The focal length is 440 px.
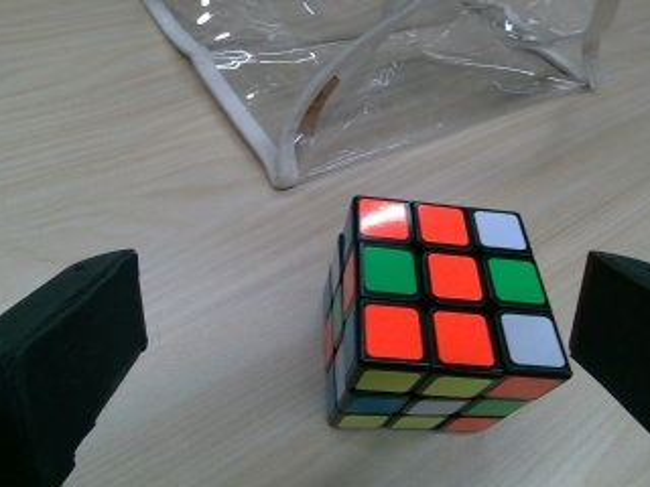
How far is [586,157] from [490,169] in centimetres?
6.8

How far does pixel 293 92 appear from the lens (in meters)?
0.259

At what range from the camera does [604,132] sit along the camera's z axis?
0.283m

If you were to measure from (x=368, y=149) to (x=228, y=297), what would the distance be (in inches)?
4.52

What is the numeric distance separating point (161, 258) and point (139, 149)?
67 millimetres

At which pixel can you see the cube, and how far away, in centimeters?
(439, 309), 12.1 centimeters

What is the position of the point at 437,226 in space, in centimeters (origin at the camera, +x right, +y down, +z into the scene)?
(3.5, -0.5, 13.7)

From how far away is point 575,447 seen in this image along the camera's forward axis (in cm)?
16.1

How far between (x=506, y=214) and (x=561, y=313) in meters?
0.079

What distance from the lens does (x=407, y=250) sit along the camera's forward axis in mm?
130

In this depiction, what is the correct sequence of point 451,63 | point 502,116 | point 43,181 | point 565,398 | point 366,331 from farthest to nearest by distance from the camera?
point 451,63, point 502,116, point 43,181, point 565,398, point 366,331

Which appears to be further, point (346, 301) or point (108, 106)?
point (108, 106)

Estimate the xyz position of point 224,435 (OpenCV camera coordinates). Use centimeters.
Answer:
(-3.4, 6.4, 14.6)

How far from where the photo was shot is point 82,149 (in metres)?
0.210

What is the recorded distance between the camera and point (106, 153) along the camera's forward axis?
8.32 inches

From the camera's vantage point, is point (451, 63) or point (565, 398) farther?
point (451, 63)

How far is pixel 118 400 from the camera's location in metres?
0.147

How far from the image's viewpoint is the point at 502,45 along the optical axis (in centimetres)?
33.2
